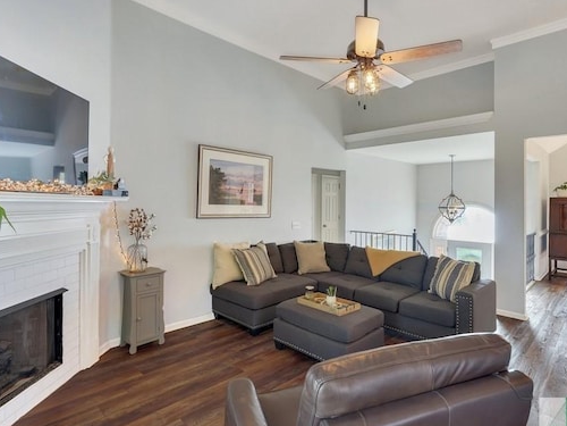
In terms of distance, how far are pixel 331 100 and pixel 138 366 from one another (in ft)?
16.6

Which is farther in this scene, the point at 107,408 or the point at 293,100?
the point at 293,100

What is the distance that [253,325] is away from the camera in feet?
12.1

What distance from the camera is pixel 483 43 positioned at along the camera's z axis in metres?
4.35

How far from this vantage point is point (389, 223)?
7.66 m

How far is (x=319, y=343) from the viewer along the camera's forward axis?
2.99 metres

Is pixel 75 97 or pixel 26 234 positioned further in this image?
pixel 75 97

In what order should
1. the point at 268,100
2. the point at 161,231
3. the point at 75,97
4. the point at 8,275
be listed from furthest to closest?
1. the point at 268,100
2. the point at 161,231
3. the point at 75,97
4. the point at 8,275

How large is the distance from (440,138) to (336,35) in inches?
88.7

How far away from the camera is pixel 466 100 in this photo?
16.5 feet

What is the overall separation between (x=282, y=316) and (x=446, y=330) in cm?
163

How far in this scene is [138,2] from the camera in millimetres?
3518

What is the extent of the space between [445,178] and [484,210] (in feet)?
3.85

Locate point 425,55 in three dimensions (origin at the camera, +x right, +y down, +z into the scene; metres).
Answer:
(1.16, -1.28, 2.61)

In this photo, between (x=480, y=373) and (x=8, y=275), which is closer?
(x=480, y=373)

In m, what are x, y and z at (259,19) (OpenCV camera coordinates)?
(-0.29, -2.33, 3.92)

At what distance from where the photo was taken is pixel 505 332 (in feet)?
12.2

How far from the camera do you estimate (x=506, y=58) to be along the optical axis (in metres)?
4.19

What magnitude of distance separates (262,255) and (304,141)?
86.0 inches

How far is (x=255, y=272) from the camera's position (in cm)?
409

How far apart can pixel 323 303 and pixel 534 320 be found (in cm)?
292

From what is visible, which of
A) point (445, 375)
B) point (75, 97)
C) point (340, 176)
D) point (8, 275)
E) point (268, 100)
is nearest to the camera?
point (445, 375)

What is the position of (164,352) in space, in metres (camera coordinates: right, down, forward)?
(-1.16, 1.36, 3.31)
